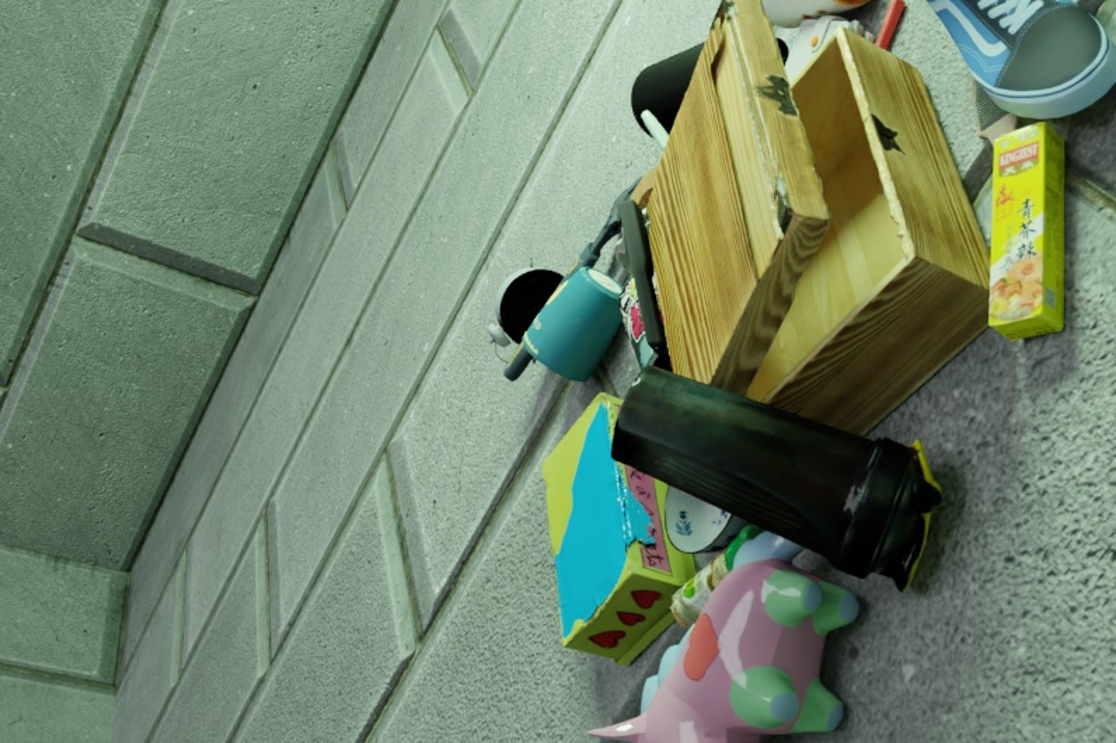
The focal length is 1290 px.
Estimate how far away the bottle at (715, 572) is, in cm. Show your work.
Edge pixels: (750, 524), (676, 622)
Real size across the view ≈ 9.8 cm
Size in pixels = √((750 - 676)² + (622 - 524)²) = 123 px
Depth = focal length × real size / size in pixels = 1290 × 9.8 / 123 = 102.8 cm
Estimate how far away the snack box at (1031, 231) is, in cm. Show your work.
Edge pixels: (1027, 125), (1025, 338)
Real size across the view ≈ 14.3 cm
Size in pixels = √((1027 - 1025)² + (338 - 125)²) = 213 px
Depth = focal length × real size / size in pixels = 1290 × 14.3 / 213 = 86.6 cm
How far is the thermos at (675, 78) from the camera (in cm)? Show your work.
Edge pixels: (636, 122), (777, 37)
Real size across the view ≈ 16.5 cm
Size in pixels = √((777 - 636)² + (122 - 37)²) = 165 px
Depth = focal length × real size / size in pixels = 1290 × 16.5 / 165 = 129.0 cm
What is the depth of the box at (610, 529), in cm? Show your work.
Edge pixels: (603, 393), (630, 663)
Real size across the view ≈ 24.8 cm
Size in pixels = √((630 - 603)² + (663 - 393)²) = 271 px
Depth = focal length × real size / size in pixels = 1290 × 24.8 / 271 = 118.1 cm
